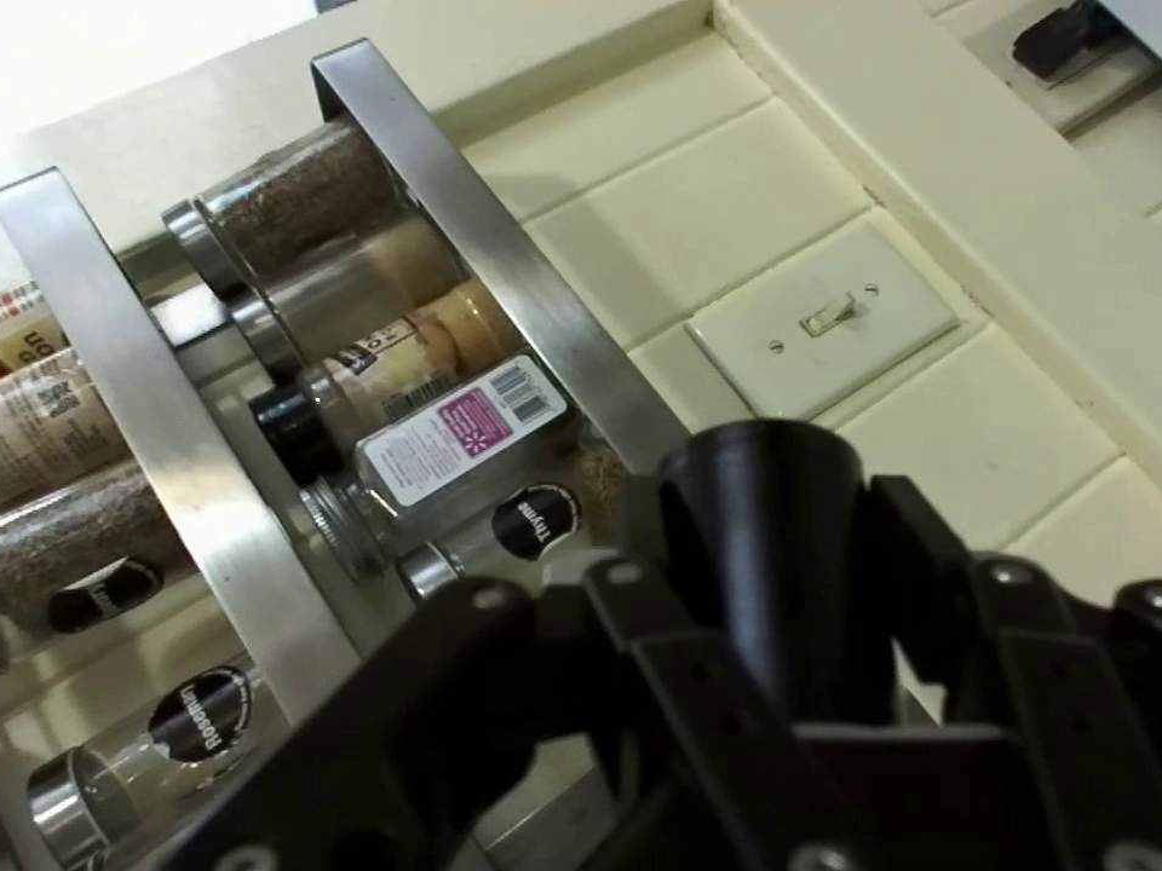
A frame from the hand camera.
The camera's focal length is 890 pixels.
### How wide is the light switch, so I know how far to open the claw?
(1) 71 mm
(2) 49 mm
1

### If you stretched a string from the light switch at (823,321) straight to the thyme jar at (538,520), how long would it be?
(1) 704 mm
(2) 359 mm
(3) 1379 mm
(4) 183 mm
4

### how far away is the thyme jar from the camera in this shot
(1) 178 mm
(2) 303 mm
2

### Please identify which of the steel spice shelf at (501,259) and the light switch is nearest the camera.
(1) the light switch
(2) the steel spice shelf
2

